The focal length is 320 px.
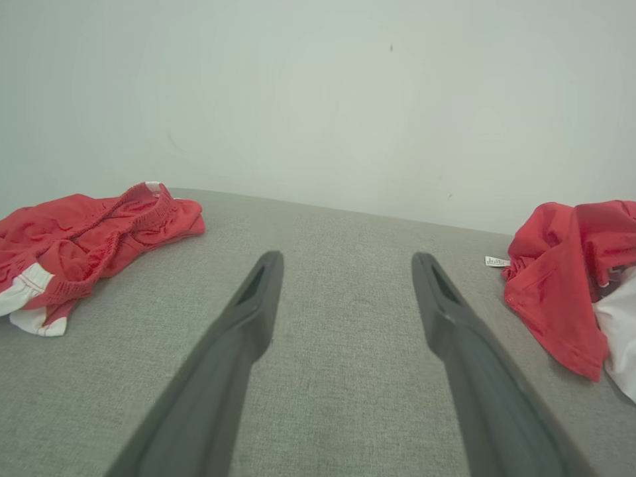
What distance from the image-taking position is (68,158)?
719 millimetres

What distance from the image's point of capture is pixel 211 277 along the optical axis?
0.313m

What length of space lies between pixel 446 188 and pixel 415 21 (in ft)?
1.048

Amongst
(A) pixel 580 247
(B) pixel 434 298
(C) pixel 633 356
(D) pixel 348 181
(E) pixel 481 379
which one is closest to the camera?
(E) pixel 481 379

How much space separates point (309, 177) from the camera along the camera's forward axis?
27.45 inches

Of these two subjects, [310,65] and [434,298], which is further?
[310,65]

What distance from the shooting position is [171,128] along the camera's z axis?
26.72 inches

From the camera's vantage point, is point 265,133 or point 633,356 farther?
point 265,133

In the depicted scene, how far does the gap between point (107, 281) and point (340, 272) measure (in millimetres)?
219

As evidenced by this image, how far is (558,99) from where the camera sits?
0.596 metres

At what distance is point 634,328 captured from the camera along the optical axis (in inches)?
9.41

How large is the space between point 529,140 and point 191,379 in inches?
30.04

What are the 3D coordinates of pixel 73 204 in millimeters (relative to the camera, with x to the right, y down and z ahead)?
(-260, -36, 352)

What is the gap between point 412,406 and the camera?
215 millimetres

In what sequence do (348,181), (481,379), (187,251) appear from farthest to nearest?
(348,181) > (187,251) > (481,379)

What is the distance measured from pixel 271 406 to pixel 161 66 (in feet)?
2.186

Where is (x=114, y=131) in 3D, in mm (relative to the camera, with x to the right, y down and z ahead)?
(-421, -222, 689)

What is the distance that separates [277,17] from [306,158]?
0.253 m

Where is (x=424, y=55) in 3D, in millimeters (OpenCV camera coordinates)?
(199, -338, 590)

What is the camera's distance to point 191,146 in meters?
0.690

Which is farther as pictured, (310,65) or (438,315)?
(310,65)

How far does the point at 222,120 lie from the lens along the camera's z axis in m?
0.664

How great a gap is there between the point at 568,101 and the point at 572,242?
488 mm
